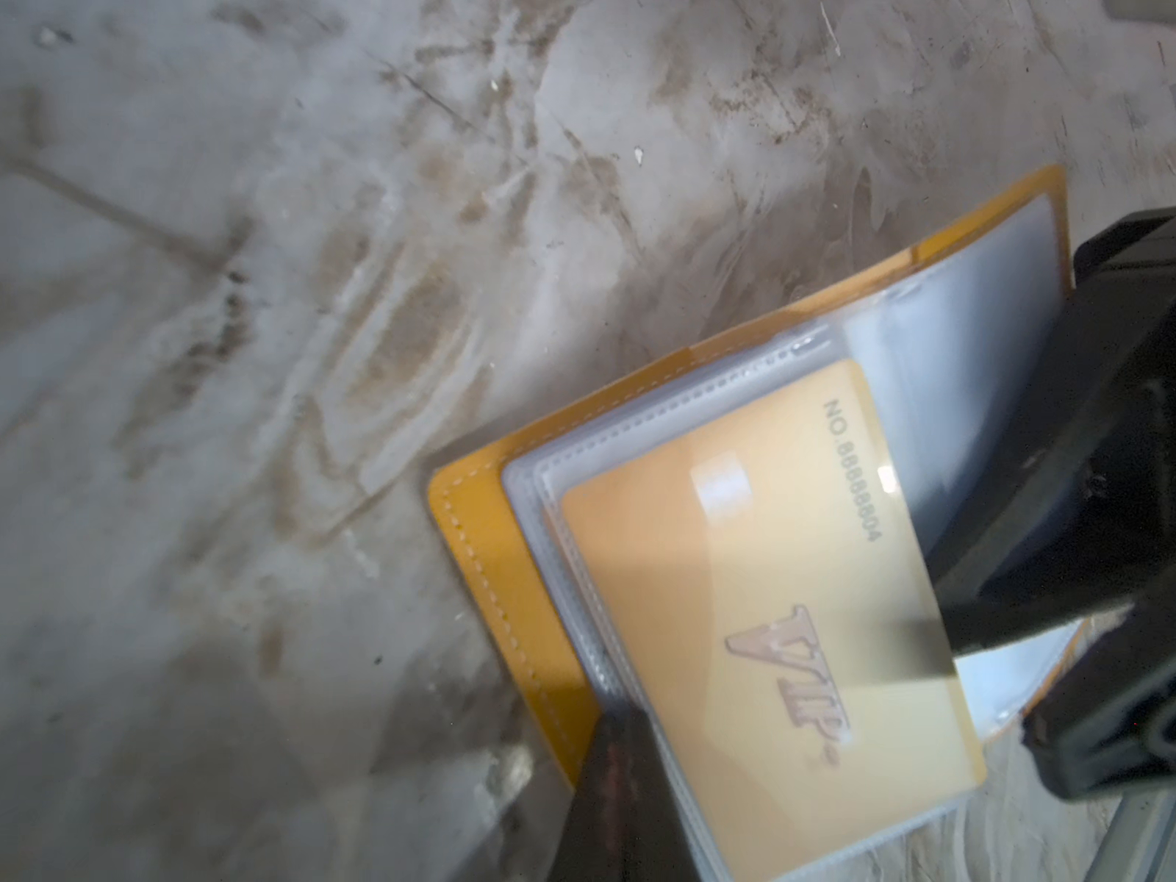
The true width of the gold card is 5.4cm.
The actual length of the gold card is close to 8.0cm.
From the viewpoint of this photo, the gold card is 8.5cm away.
